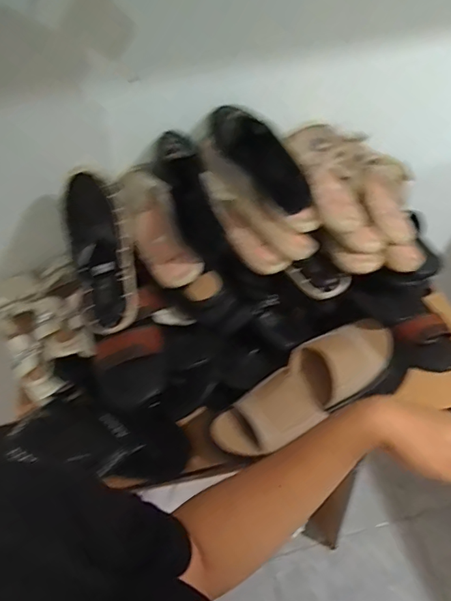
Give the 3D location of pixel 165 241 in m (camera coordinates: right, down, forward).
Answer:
(-0.090, -0.088, 0.699)

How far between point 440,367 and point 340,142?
1.315 feet

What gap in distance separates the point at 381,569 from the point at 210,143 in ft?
3.744

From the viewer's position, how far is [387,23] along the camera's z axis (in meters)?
0.838

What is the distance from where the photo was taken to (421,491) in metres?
1.341

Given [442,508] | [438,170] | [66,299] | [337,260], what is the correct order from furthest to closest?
[442,508], [438,170], [66,299], [337,260]

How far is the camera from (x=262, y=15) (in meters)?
0.774

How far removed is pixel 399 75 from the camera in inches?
36.16

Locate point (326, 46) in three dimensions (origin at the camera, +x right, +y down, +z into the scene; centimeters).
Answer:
(18.2, -45.9, 84.8)

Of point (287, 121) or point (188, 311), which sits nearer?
point (188, 311)

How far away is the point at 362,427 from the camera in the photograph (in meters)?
0.354

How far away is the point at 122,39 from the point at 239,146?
21.3 centimetres

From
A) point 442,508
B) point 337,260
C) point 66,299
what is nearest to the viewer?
point 337,260

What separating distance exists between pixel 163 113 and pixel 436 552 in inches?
52.36

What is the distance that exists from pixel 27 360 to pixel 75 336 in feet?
0.337

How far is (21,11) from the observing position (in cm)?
60.0

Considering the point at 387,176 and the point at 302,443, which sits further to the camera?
the point at 387,176

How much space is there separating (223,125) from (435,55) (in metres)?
0.506

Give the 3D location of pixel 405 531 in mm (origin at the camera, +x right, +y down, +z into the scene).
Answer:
(508, 654, 1329)

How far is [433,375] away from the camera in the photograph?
761 mm

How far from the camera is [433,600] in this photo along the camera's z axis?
1176mm

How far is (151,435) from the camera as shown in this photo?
27.03 inches

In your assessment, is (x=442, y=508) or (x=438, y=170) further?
(x=442, y=508)
